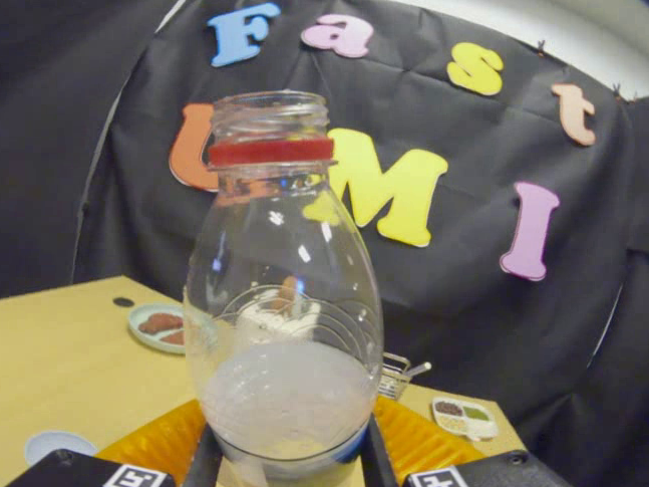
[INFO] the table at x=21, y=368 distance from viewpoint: 33.5 cm.
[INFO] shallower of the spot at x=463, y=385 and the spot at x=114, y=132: The spot at x=463, y=385.
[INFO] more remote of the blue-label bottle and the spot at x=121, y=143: Not visible.
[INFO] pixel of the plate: x=140, y=335
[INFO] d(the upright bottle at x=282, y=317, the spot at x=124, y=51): 140.9 cm.
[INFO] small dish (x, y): x=464, y=418
